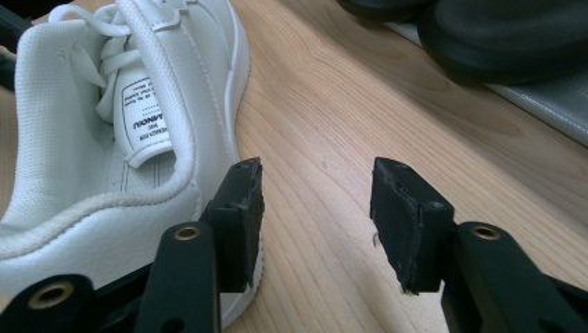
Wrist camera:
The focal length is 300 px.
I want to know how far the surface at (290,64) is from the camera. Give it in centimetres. I'd estimate 23.4 cm.
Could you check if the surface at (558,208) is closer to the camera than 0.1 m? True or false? False.
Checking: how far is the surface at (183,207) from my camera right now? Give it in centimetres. It's roughly 8.5 cm from the lens.
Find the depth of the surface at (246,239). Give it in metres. The depth is 0.074 m.
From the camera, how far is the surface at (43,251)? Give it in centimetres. 7.2 cm, roughly.
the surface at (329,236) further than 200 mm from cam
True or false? False.
